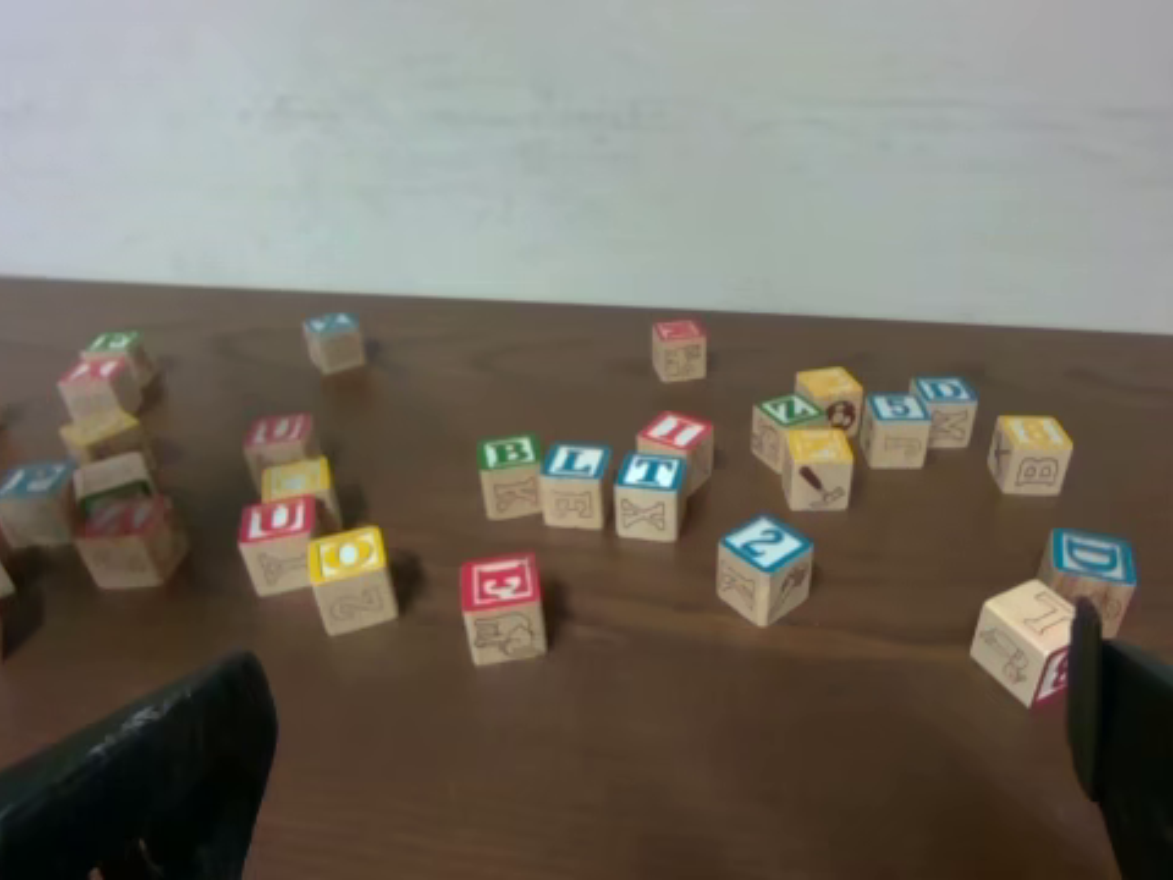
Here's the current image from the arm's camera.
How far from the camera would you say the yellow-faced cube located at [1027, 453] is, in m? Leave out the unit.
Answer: 0.402
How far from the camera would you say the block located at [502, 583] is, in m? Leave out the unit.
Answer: 0.313
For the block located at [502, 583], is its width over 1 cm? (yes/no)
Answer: yes
